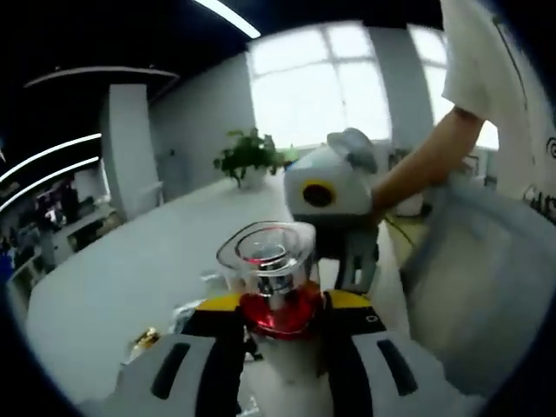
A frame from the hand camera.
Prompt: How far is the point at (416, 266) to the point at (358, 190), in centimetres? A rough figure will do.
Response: Straight line: 19 cm.

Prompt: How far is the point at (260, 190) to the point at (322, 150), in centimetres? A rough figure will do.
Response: Straight line: 81 cm.

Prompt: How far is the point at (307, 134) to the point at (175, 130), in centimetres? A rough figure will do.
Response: Straight line: 238 cm.

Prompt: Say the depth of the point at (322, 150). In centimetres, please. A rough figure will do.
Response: Depth: 15 cm.

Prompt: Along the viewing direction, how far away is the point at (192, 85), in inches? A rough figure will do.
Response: It's 95 in away.

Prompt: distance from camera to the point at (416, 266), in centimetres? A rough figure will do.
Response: 21 cm from the camera.

